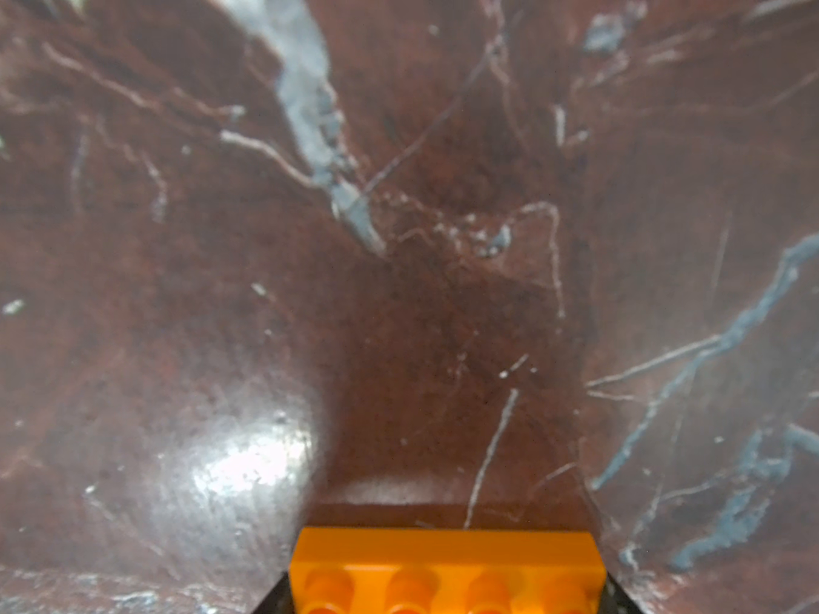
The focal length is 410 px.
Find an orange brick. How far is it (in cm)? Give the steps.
Pixel: (413, 604)
Edge pixels: (295, 608), (594, 613)
Apparent size = √((594 − 295)² + (613 − 608)²) = 299 px
Physical size ≈ 6.0 cm
Distance from the camera = focal length × physical size ÷ apparent size = 410 × 6.0 ÷ 299 = 8.2 cm
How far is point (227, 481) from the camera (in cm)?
8.5
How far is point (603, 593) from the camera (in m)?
0.08
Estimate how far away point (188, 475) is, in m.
0.09
